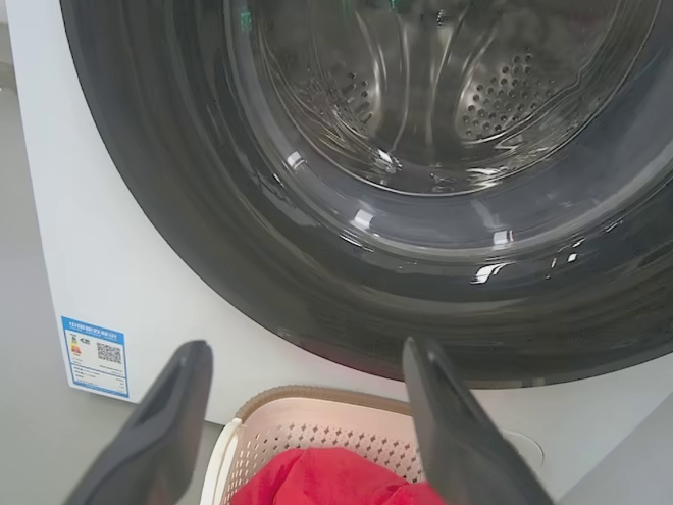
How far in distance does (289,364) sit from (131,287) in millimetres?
165

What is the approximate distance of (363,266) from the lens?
14.69 inches

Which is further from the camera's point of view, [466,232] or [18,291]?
[18,291]

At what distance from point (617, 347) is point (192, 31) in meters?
0.353

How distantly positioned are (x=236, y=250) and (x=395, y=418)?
243 millimetres

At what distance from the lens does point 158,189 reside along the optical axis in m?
0.349

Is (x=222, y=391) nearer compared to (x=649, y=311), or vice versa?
(x=649, y=311)

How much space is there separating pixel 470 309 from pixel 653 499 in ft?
1.596

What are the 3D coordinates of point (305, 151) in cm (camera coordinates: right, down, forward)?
(-2.3, -7.6, 38.1)

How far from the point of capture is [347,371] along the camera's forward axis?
472mm

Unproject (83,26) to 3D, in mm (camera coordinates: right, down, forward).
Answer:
(-153, -137, 296)

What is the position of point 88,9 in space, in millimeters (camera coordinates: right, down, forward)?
(-146, -143, 289)

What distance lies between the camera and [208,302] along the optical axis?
447 mm

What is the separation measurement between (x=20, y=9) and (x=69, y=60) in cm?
4.3

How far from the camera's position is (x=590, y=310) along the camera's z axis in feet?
1.162

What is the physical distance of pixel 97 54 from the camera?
0.991 ft

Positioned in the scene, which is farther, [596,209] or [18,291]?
[18,291]

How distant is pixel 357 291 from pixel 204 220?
12.4 centimetres

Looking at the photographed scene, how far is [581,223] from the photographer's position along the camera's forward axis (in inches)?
14.19

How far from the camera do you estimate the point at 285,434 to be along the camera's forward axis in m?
0.485

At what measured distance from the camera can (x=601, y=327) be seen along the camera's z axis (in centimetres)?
35.5
